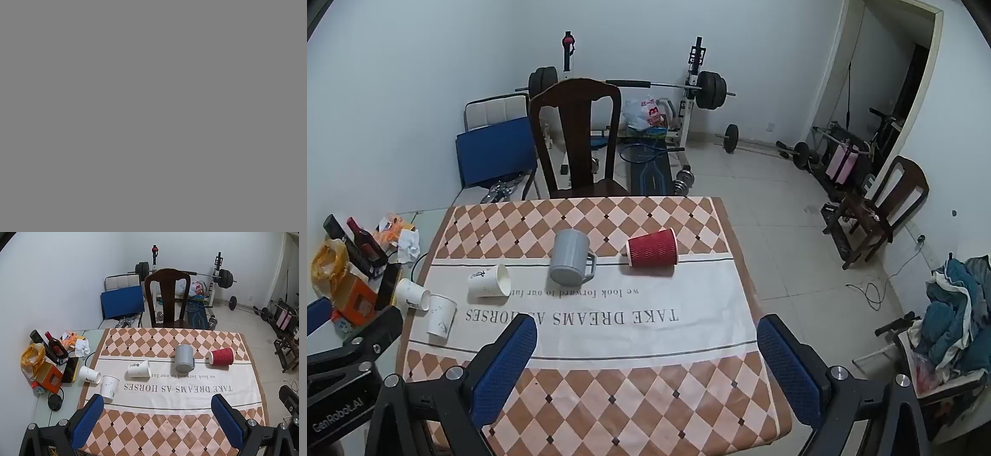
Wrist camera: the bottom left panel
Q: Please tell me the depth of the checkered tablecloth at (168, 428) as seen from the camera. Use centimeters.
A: 41.4 cm
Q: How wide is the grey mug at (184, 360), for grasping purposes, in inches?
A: 3.2 in
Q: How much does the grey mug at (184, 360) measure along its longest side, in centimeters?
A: 12.2 cm
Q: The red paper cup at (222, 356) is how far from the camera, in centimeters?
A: 52.4 cm
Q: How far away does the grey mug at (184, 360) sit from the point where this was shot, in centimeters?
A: 50.7 cm
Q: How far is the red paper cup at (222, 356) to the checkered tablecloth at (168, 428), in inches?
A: 14.6 in
